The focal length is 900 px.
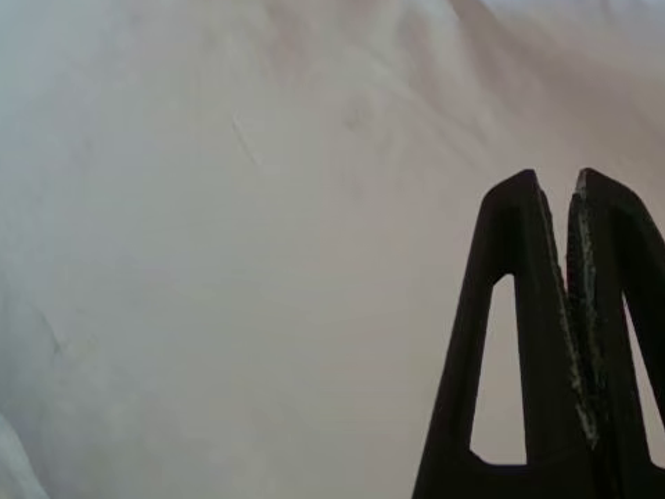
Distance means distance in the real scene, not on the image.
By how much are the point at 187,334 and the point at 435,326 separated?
106 millimetres

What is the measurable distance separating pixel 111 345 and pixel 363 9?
0.213m

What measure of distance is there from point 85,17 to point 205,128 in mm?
118

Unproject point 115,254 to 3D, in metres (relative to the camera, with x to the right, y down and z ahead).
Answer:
(-0.092, 0.002, 0.416)

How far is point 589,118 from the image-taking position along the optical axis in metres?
0.420

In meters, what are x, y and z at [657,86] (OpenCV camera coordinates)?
(0.292, -0.147, 0.764)

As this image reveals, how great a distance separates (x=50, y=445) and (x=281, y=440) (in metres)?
0.123

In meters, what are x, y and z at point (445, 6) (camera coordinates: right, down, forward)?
(0.061, -0.129, 0.468)

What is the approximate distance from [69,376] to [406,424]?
15.8 centimetres

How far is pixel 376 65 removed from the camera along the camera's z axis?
1.422ft

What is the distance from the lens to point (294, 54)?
448 mm

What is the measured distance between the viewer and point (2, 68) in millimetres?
500

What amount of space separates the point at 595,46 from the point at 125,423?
24.28 inches

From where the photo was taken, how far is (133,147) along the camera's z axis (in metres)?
0.436

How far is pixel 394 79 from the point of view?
16.60 inches

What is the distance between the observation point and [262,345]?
0.371 m

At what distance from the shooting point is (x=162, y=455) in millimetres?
380

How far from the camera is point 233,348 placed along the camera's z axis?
1.234ft
